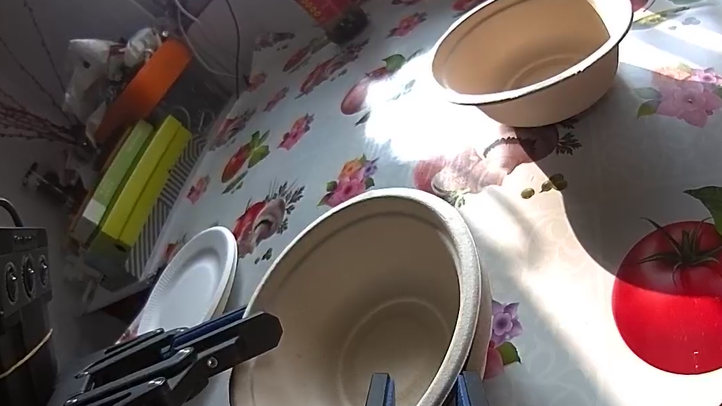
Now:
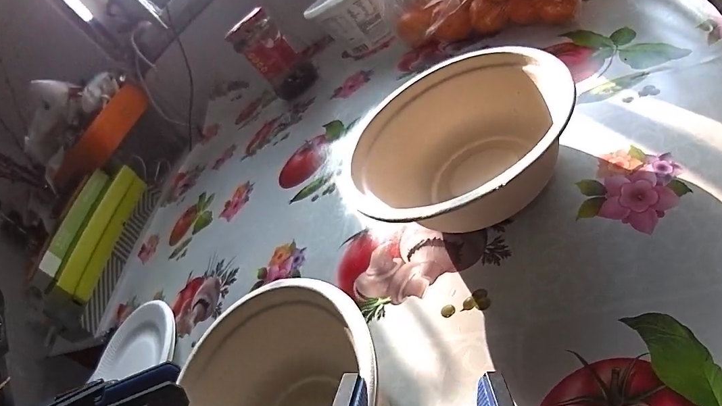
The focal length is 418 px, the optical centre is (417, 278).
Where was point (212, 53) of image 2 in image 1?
[256, 7]
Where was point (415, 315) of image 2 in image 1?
[496, 199]
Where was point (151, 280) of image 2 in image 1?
[204, 215]
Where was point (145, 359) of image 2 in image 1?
[202, 284]
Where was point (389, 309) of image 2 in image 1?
[469, 198]
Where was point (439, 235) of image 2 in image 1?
[513, 133]
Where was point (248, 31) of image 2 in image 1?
out of view
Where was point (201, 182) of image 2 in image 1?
[252, 123]
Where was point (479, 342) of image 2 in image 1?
[560, 216]
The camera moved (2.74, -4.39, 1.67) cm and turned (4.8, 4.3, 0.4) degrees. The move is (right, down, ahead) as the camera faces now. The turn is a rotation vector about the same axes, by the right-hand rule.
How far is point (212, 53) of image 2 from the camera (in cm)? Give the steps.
In image 1: (256, 7)
Lens distortion: too large to triangulate
Estimated depth: about 63.1 cm
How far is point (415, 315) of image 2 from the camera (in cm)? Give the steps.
In image 1: (496, 199)
Lens distortion: small
With the camera's turn undone = (496, 199) rotated by (-4.8, -4.3, -0.4) degrees = (463, 235)
Shift in y = 235 - 315 = -80 px
Pixels from centre = 235 - 278 = -43 px
Depth = (focal length * move down - pixels from centre * move ahead) / shift = (418 * (-4.39) - (-43) * 1.67) / (-80) = (-1835.02 - (-71.81)) / (-80) = -1763.21 / (-80) = 22.0 cm
